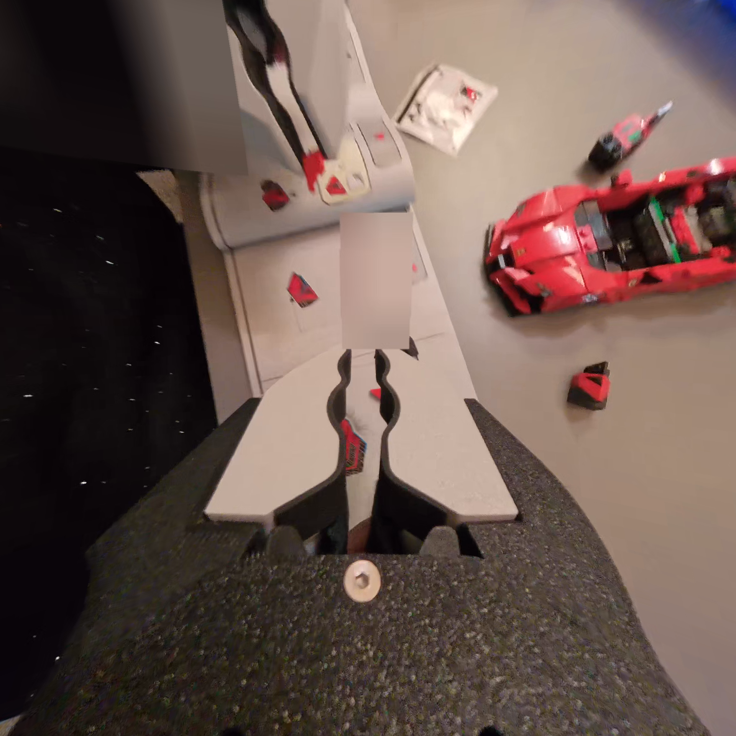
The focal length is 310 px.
Depth check: is the plastic bag at (446, 107) in front of the point at (322, 388) from the camera's point of view?
No

What distance separates the red sub-assembly at (621, 137) from the camera?
About 7.5 inches

Which lies at the greater depth: the point at (539, 240) or the point at (225, 490)?
The point at (539, 240)

